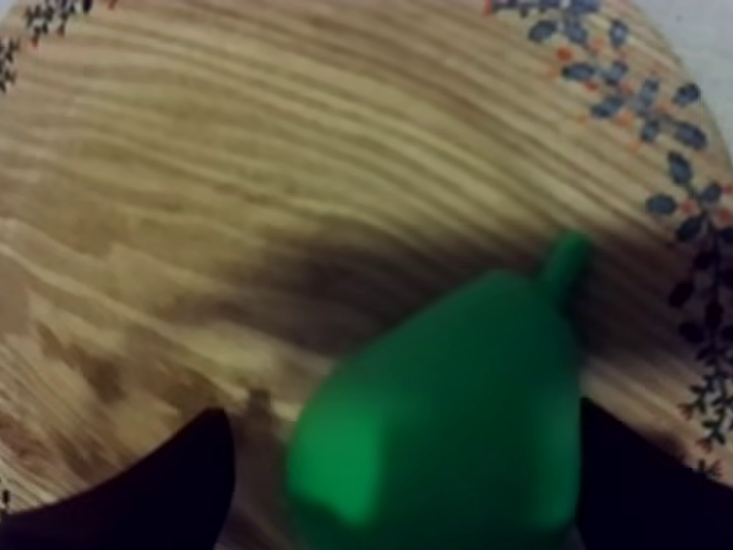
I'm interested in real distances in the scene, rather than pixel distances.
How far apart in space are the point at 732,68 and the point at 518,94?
2.64 inches

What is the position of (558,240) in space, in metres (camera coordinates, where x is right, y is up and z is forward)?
(0.051, 0.009, 0.145)

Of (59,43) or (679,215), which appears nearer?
(679,215)

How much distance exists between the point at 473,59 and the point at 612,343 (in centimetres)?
8.6

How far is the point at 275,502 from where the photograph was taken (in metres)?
0.183

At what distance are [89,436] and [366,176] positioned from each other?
15.0 centimetres

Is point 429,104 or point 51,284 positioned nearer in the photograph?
point 429,104

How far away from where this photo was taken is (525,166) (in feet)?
0.478

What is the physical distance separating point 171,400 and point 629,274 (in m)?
0.154

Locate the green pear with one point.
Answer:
[445,411]

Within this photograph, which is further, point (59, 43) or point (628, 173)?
point (59, 43)

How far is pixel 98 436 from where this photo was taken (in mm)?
200

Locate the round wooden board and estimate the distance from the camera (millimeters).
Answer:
[234, 190], 172 millimeters

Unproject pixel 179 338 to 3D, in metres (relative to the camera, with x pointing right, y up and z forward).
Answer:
(-0.064, -0.021, 0.184)

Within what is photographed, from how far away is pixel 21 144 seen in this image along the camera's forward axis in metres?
0.191

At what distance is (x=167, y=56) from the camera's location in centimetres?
17.1

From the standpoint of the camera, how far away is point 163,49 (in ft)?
0.561

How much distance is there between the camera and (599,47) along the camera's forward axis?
133mm

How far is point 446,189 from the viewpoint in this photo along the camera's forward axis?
6.07 inches
